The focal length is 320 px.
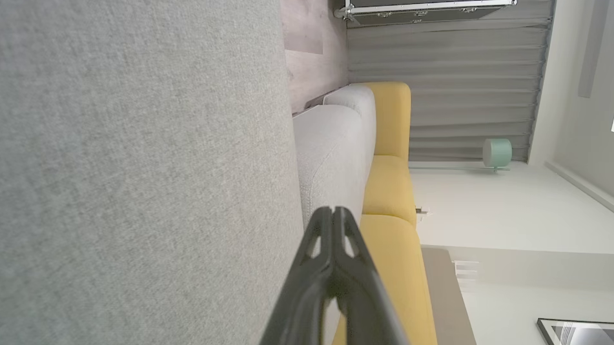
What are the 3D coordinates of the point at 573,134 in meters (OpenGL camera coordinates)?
(2.660, 0.390, -2.932)

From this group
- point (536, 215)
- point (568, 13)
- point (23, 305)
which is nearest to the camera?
point (23, 305)

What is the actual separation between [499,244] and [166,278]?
221.6 centimetres

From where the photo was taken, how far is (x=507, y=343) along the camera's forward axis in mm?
1495

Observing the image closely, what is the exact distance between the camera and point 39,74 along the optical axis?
0.350ft

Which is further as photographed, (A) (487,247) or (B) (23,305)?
(A) (487,247)

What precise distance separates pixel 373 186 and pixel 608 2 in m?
2.706

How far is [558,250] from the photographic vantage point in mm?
1785

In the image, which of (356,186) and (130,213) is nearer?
(130,213)

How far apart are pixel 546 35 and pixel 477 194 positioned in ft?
5.996

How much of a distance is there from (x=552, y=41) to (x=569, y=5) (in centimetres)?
33.5

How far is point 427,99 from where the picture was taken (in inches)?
135.48

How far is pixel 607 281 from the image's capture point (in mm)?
1751

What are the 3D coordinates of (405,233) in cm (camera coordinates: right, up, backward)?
(50.6, -31.3, -158.0)

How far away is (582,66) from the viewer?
2851 mm

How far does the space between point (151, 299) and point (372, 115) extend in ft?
7.634

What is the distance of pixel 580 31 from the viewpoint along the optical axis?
2.849 meters

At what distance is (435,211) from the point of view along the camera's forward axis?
2.425m

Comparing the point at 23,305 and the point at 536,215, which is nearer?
the point at 23,305

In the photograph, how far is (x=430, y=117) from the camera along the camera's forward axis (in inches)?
137.45

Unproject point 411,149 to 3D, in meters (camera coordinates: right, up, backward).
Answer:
(1.232, 0.268, -3.661)

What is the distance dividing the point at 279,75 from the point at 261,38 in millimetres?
58

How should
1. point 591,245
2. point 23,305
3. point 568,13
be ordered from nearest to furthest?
point 23,305, point 591,245, point 568,13
